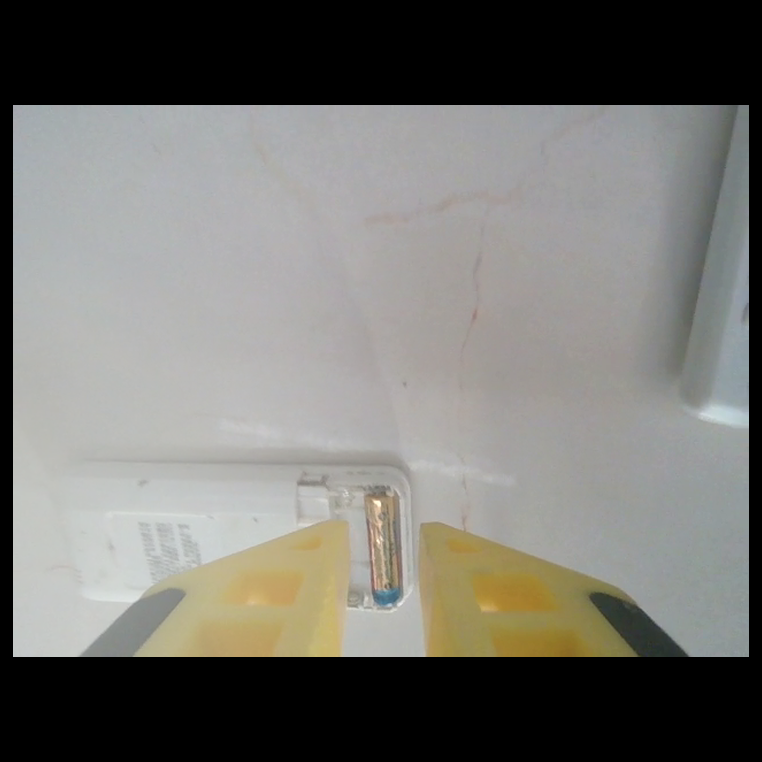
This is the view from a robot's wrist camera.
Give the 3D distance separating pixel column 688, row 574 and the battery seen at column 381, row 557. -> 106 mm
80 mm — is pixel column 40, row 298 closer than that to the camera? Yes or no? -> No
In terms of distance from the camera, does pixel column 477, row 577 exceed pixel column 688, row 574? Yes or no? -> No
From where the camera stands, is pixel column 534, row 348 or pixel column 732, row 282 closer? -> Pixel column 732, row 282
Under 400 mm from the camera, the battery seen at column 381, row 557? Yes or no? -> Yes
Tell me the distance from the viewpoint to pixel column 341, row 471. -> 155 mm
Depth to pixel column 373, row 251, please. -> 138 mm
